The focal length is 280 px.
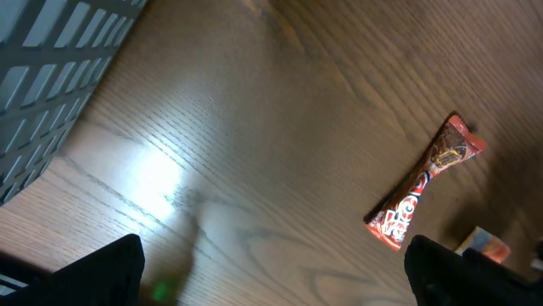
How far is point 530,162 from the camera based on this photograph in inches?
14.73

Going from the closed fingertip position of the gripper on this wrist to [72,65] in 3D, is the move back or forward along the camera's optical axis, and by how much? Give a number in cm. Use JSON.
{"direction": "forward", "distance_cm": 8.9}

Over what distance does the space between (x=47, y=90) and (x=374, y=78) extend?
295mm

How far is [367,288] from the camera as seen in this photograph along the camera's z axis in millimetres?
404

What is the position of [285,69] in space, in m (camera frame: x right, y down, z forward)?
(0.013, -0.090, 0.295)

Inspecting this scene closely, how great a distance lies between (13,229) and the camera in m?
0.31

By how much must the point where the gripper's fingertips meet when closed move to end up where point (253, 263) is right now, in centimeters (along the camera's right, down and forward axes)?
(-2.6, 11.2, 26.9)

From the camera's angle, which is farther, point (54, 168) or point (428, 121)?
point (428, 121)

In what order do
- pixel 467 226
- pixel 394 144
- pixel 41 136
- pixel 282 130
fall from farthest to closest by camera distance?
pixel 467 226
pixel 394 144
pixel 282 130
pixel 41 136

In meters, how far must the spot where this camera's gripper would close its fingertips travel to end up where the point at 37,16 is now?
0.14

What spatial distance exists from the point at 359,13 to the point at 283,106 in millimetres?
125

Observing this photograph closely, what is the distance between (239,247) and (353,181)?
168 millimetres

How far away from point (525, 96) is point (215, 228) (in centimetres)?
42.1

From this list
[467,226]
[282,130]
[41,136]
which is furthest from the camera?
[467,226]

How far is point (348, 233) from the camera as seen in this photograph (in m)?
0.37

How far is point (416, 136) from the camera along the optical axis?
13.34 inches

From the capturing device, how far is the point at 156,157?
0.999 feet

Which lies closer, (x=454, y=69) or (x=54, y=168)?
(x=54, y=168)

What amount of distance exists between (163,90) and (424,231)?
38.4cm

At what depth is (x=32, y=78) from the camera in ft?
0.48

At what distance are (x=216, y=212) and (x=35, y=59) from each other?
236mm

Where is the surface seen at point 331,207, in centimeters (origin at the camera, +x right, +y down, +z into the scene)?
(7.4, 6.9, 35.4)

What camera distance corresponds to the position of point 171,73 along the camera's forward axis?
0.28 meters

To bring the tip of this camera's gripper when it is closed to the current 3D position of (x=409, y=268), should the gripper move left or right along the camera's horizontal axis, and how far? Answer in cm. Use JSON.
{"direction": "right", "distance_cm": 4.7}

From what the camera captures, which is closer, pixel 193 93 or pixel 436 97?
pixel 193 93

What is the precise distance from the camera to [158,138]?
299mm

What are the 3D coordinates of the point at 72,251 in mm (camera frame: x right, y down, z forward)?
(-240, 117, 326)
